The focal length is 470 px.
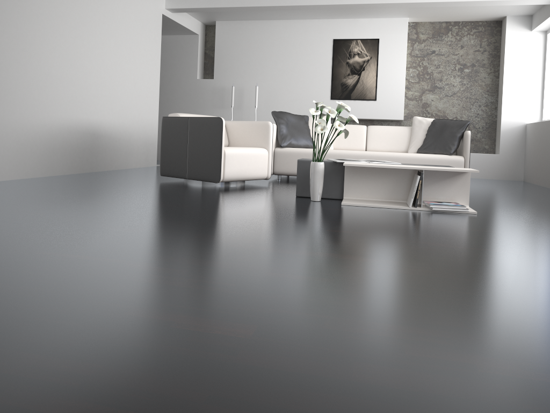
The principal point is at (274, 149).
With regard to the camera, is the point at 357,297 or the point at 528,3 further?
the point at 528,3

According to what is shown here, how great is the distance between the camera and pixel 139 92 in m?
6.50

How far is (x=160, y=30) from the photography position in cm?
700

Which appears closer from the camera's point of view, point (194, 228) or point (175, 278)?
point (175, 278)

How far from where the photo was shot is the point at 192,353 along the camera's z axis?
104 centimetres

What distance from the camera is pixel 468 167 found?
16.9 ft

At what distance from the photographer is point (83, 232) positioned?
224 centimetres

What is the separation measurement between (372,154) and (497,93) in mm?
3399

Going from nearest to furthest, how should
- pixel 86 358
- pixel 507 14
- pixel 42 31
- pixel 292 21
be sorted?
1. pixel 86 358
2. pixel 42 31
3. pixel 507 14
4. pixel 292 21

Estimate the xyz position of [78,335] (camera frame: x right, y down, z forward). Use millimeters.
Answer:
(-461, 435, 1106)

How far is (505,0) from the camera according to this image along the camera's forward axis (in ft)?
19.7

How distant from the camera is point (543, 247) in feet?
7.66

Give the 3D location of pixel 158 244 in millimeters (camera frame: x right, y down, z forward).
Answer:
(-503, 412, 2047)

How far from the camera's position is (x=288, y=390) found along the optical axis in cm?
91

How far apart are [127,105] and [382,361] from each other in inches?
224

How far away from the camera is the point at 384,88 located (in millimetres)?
7648

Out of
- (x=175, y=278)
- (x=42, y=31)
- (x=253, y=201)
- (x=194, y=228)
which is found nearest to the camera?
(x=175, y=278)

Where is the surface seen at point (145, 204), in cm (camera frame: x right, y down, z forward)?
(-88, 37, 319)

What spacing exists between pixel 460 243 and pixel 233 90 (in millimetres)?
6071

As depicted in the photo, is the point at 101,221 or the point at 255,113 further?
the point at 255,113

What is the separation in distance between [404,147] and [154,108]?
11.7ft

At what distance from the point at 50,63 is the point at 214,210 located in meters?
2.83

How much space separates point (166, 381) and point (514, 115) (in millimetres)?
7439
